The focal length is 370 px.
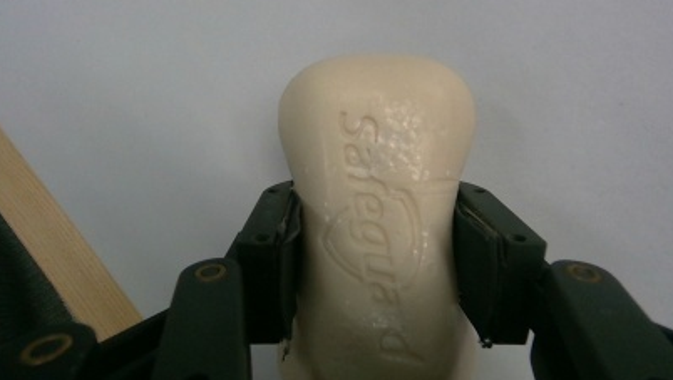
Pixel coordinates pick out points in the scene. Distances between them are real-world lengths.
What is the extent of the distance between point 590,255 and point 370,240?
99 mm

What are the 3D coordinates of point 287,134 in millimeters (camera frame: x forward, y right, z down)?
(87, -12, -13)

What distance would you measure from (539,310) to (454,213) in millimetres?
28

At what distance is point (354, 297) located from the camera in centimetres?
7.8

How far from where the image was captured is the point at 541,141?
0.135m

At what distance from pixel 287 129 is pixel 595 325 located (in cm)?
6.9

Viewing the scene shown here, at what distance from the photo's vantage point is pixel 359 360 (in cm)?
7.8

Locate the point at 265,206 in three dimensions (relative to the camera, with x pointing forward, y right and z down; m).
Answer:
(0.085, -0.017, 0.004)

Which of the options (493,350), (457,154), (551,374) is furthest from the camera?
(493,350)

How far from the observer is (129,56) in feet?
0.494

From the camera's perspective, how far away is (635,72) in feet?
0.443

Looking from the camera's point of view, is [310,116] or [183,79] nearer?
[310,116]

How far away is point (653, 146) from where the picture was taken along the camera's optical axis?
13.1cm

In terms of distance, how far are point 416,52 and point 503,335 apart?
0.355ft

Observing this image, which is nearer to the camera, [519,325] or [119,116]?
[519,325]

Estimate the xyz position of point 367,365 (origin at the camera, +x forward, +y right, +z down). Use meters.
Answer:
(0.078, 0.007, 0.038)

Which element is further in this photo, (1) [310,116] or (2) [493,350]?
(2) [493,350]

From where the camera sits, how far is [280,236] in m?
0.075

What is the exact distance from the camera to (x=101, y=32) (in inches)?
6.01

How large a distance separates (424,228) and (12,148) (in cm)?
16.7

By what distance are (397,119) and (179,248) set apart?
103mm

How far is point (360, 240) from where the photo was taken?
7.9 centimetres

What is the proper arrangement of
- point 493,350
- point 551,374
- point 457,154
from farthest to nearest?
1. point 493,350
2. point 457,154
3. point 551,374
